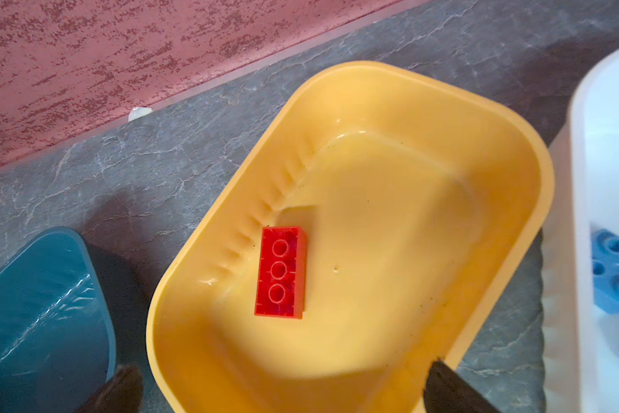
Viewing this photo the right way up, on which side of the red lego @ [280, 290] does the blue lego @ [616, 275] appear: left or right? Right.
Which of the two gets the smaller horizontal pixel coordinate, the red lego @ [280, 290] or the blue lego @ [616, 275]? The red lego.
